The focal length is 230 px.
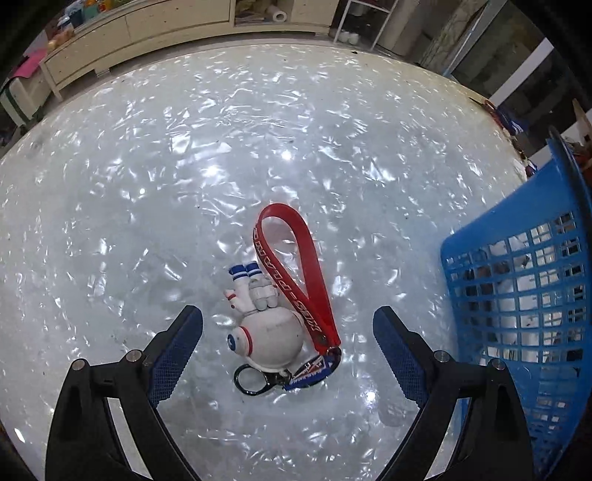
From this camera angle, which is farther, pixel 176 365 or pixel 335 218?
pixel 335 218

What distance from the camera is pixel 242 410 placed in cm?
11.2

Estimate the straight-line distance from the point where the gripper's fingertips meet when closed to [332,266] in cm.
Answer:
3.8

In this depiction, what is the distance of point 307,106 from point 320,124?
0.026 meters

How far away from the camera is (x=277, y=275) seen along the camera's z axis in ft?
0.400

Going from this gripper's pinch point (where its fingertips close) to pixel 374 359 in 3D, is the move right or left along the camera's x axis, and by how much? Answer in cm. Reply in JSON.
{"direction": "right", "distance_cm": 5.7}

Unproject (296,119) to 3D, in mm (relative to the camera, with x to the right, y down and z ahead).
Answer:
(4, -109, 176)

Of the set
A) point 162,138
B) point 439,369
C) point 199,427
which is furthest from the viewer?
point 162,138

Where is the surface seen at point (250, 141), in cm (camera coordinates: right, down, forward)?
(-3.2, -8.1, 16.2)

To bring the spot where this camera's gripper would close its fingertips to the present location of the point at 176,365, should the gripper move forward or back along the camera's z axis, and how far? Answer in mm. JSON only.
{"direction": "back", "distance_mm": 55}

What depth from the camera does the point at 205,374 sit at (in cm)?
11.5

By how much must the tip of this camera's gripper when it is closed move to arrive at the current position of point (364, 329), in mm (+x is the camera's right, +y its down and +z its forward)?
(49, 21, 8)

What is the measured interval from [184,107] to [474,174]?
34.0 centimetres

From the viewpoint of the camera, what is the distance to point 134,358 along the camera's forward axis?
2.42 inches

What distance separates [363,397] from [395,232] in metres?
0.124

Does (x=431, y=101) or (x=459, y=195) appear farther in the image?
(x=431, y=101)

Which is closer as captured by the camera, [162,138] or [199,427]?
[199,427]

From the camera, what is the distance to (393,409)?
0.125 m

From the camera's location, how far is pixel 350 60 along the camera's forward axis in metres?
0.227

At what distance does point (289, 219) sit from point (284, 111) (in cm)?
11.0

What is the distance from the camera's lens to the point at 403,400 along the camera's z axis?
5.03 inches

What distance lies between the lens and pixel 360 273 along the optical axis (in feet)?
0.488

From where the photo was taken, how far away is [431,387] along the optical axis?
53 millimetres

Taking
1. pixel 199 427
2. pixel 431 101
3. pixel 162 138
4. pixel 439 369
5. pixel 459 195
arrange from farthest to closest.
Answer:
pixel 431 101, pixel 459 195, pixel 162 138, pixel 199 427, pixel 439 369

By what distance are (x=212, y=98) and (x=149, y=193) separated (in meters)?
0.108

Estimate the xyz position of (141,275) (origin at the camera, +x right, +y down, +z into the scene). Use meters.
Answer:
(-0.097, 0.019, 0.123)

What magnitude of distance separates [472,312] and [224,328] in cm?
17.6
